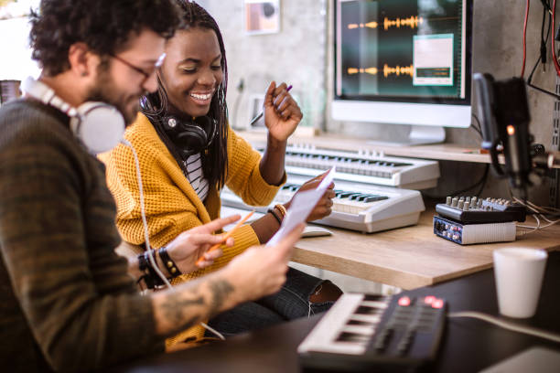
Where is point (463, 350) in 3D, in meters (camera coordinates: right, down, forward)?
(0.27, 0.24, 0.85)

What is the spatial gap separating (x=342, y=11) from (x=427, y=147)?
2.08 ft

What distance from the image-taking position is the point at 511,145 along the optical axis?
1.05m

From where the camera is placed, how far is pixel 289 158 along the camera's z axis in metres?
2.12

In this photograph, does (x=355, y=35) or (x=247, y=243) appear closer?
(x=247, y=243)

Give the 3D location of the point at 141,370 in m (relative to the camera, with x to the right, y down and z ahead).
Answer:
(-0.19, 0.26, 0.81)

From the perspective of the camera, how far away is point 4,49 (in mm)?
3078

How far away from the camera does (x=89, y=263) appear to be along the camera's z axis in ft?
2.85

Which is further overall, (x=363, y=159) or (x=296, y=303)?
(x=363, y=159)

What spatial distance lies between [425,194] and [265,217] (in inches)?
31.5

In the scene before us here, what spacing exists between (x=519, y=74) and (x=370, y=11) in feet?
1.88

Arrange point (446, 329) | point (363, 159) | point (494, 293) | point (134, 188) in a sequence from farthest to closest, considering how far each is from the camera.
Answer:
point (363, 159) → point (134, 188) → point (494, 293) → point (446, 329)

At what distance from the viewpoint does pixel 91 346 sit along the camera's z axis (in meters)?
0.77

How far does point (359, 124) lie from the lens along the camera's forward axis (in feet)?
8.02

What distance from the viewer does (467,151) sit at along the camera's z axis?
1882mm

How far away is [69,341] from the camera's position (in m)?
0.76

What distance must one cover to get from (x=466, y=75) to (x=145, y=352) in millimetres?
1410

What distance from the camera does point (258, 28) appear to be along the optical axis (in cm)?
285

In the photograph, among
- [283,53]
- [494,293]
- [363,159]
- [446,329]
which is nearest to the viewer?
[446,329]

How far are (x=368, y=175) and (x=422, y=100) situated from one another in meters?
0.34

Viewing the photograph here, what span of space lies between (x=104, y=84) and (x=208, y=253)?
40cm

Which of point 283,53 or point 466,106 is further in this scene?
point 283,53

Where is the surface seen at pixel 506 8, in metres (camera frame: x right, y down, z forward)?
(0.75, -0.59, 1.92)
